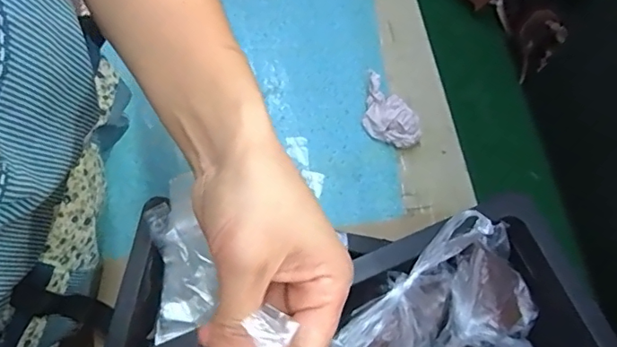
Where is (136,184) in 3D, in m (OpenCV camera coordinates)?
(-0.198, 0.012, 0.571)

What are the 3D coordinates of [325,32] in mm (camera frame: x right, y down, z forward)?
(23, -186, 666)

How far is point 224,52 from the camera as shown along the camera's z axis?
0.906 ft

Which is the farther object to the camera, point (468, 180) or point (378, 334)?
point (468, 180)

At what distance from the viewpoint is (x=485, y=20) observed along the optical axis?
2.285 feet

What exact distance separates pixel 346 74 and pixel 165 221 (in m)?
0.31

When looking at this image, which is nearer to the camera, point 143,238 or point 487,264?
point 487,264

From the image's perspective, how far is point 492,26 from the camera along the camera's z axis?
0.69 meters

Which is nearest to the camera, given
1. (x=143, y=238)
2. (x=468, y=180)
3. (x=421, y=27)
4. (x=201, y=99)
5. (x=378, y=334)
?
(x=201, y=99)

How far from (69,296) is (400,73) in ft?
1.51

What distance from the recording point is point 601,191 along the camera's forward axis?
2.327 feet

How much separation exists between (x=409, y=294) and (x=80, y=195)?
27.4cm

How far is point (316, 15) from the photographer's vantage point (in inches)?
26.57

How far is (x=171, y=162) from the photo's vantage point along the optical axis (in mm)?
598

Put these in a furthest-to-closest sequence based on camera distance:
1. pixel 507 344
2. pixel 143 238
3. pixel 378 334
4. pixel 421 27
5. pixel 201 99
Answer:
1. pixel 421 27
2. pixel 143 238
3. pixel 507 344
4. pixel 378 334
5. pixel 201 99

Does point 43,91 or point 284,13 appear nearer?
point 43,91

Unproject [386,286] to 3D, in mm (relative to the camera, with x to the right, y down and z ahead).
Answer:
(59, 86, 388)

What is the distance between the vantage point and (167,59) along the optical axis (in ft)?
0.91

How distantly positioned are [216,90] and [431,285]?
0.780 ft

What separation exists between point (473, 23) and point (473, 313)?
442 millimetres

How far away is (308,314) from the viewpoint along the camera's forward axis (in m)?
0.23

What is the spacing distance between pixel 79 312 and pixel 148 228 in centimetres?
9.7

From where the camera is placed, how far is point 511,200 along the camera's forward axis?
415 mm
